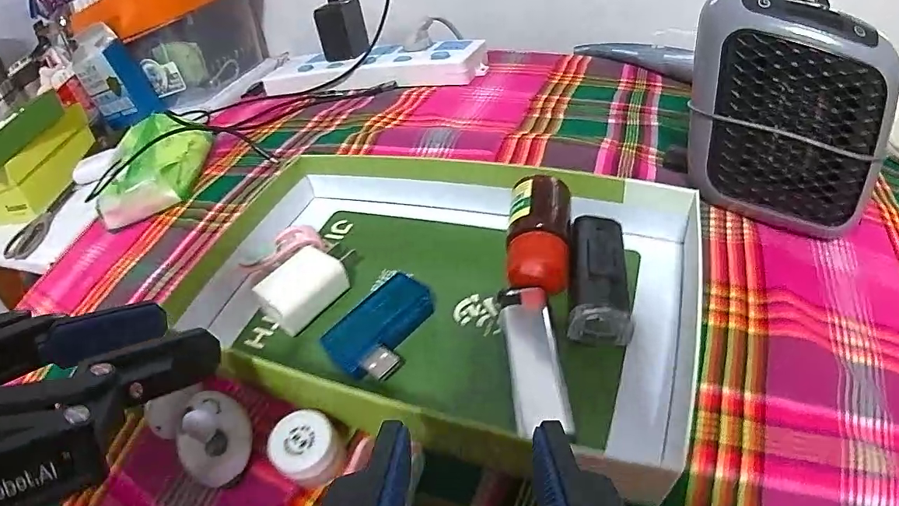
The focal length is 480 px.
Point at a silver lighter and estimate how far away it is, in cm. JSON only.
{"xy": [540, 398], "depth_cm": 17.7}
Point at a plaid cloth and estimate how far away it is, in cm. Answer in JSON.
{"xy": [856, 423], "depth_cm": 15.3}
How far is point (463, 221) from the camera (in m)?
0.266
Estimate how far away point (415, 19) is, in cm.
57.1
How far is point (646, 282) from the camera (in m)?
0.221
